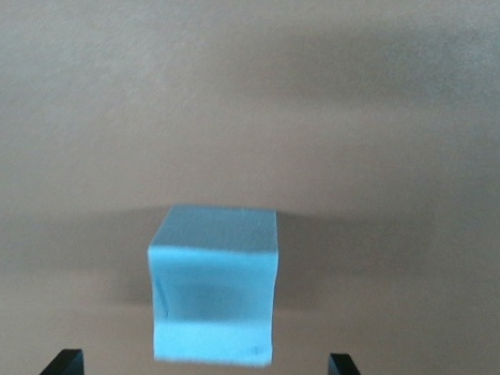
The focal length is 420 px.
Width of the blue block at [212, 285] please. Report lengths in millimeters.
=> 54
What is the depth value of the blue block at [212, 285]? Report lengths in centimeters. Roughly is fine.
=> 18
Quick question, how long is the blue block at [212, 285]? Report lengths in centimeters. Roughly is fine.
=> 8
